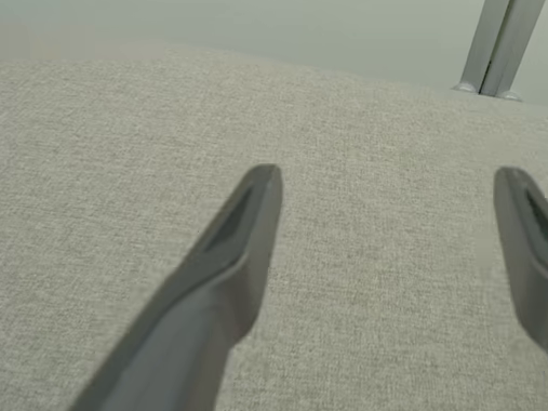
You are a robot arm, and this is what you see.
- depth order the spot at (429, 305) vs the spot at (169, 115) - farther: spot at (169, 115)
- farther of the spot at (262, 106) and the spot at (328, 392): spot at (262, 106)
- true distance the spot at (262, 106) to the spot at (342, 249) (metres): 0.137
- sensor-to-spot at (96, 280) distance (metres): 0.237
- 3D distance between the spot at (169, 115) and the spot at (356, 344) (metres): 0.191
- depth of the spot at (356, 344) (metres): 0.217
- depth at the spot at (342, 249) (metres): 0.254
